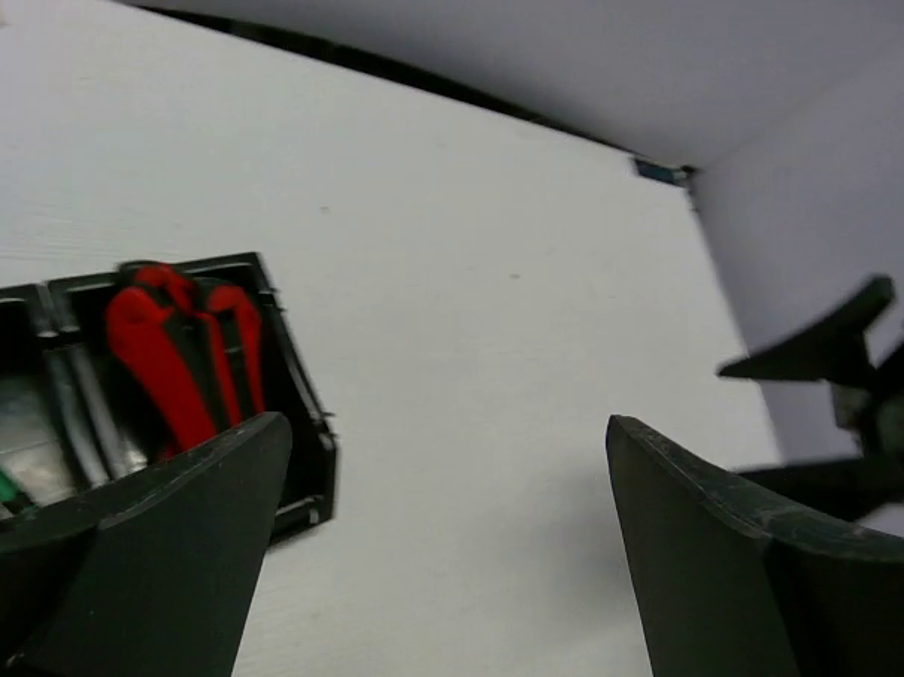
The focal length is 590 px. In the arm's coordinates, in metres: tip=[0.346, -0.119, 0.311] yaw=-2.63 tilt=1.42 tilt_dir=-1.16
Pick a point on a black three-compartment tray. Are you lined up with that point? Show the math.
Black three-compartment tray: at (81, 425)
Going straight down, the gripper lands at: (193, 575)
Gap right in the picture ≈ -0.082 m
Gap up in the picture ≈ 0.055 m
Picture right, in the arm's axes = (cos(yaw), sin(yaw)) = (cos(-2.63), sin(-2.63)) = (-0.872, -0.490)
Picture up, in the arm's axes = (-sin(yaw), cos(yaw)) = (0.490, -0.872)
Move = gap right × picture right + gap up × picture up = -0.082 × (-0.872, -0.490) + 0.055 × (0.490, -0.872) = (0.098, -0.008) m
New position = tip + move = (0.346, -0.119) + (0.098, -0.008) = (0.444, -0.127) m
Length of the move = √(0.098² + (-0.008)²) = 0.098 m
Lined up (within 0.02 m)? 0.098 ≥ 0.02, so no
